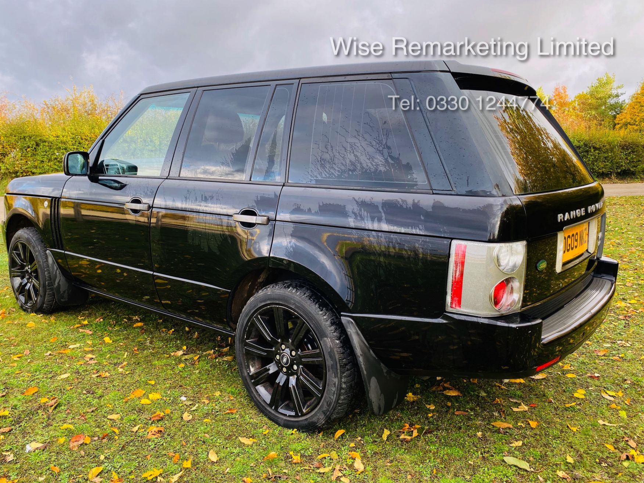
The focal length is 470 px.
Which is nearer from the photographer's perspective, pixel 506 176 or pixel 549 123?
pixel 506 176

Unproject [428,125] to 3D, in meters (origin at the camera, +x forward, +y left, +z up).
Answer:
(2.19, -0.50, 0.54)

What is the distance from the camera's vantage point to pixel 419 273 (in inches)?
83.4

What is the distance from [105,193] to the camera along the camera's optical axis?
3.43 meters

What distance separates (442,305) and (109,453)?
6.20ft

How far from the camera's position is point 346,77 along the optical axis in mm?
2518

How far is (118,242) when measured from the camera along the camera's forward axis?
3.36 m

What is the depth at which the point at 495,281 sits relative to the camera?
6.51 ft

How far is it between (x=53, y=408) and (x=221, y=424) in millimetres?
1064

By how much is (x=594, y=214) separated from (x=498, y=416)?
1.30 metres

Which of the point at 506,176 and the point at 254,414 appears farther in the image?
the point at 254,414

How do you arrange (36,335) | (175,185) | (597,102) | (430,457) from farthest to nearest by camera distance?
(597,102) > (36,335) > (175,185) > (430,457)

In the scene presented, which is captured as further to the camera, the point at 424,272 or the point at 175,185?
the point at 175,185

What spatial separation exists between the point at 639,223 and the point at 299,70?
9831 millimetres

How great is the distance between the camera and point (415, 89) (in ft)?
7.43

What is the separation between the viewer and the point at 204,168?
299 centimetres

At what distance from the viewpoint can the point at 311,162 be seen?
2.56 m

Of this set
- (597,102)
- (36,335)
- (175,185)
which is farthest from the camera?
(597,102)

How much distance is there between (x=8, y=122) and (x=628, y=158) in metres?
23.4

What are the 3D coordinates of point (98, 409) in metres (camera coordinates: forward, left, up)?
(2.85, 1.37, -1.03)

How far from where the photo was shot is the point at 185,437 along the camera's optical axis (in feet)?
8.54

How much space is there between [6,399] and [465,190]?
3035mm

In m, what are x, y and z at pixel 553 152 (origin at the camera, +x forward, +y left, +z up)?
(2.59, -1.27, 0.49)
